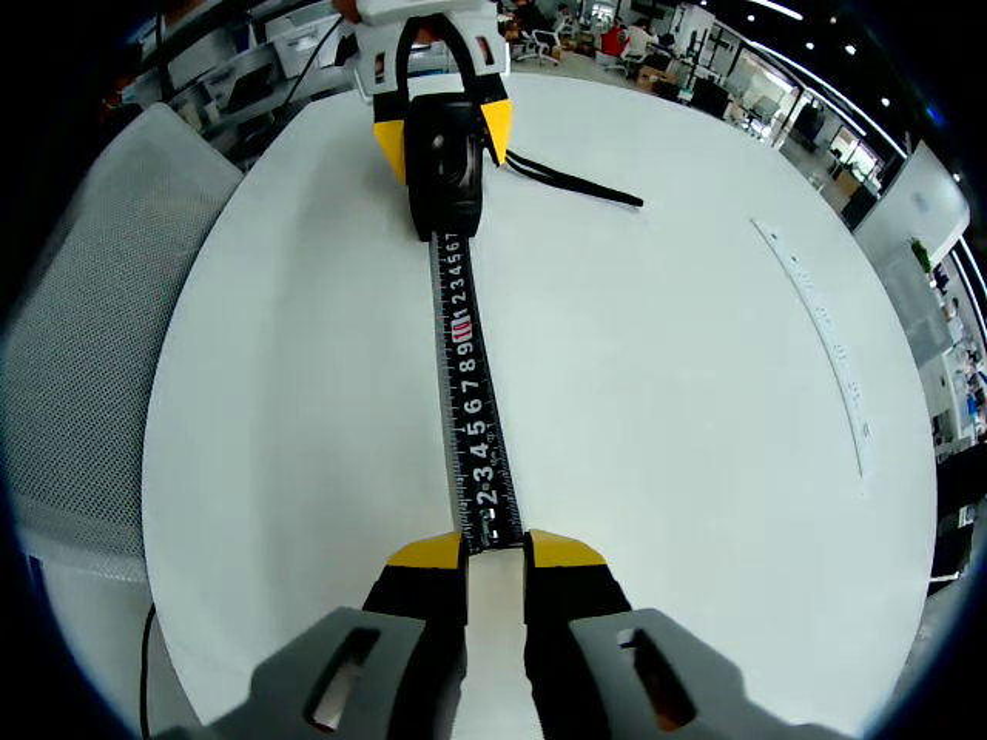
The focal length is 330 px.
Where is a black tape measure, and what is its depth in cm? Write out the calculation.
Pixel: (474, 438)
Edges: (442, 395), (492, 386)
Apparent size = sqrt((492 - 442)**2 + (395 - 386)**2) = 51 px
Real size ~ 2.3 cm
Distance = focal length * real size / apparent size = 330 * 2.3 / 51 = 14.9 cm
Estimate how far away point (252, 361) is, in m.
0.153
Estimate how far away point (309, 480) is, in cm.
13.1
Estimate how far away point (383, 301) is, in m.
0.171
